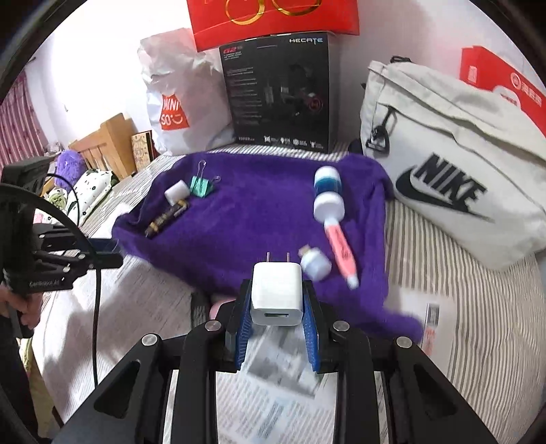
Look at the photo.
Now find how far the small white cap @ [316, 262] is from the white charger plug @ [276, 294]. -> 9.0 centimeters
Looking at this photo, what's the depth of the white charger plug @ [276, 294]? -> 10.2 centimeters
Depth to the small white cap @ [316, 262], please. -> 18.5 centimeters
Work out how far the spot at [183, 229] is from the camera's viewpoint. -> 26.4 centimeters
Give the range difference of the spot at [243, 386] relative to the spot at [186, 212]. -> -14.9 centimeters
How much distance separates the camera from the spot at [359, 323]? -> 14.0 centimeters
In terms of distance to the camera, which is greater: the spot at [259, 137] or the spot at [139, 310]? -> the spot at [259, 137]
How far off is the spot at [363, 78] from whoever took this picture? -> 29.5 centimeters
